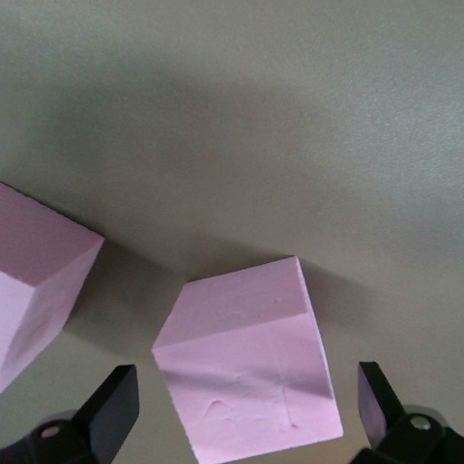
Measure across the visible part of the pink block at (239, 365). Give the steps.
Actual size ≈ 6.2 cm
Edges: (168, 384), (322, 345)
Apparent size = √((322 − 168)² + (384 − 345)²) = 159 px
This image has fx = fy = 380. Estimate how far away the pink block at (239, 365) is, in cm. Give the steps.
Distance from the camera = focal length × actual size ÷ apparent size = 380 × 6.2 ÷ 159 = 14.8 cm
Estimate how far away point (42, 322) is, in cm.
16.1
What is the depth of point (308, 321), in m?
0.138
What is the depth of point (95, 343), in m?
0.207
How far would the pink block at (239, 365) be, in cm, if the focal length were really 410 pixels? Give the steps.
Distance from the camera = focal length × actual size ÷ apparent size = 410 × 6.2 ÷ 159 = 16.0 cm
